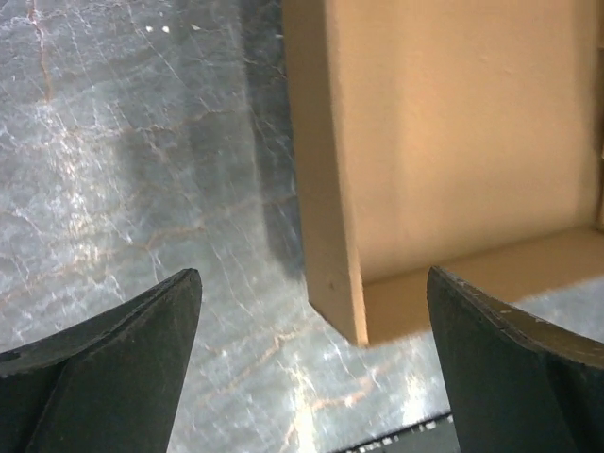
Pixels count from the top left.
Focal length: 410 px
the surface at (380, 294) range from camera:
243 millimeters
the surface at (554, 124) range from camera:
277 millimeters
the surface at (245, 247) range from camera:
236 millimeters
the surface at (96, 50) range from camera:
186 millimeters
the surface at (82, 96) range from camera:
190 millimeters
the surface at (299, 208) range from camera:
229 millimeters
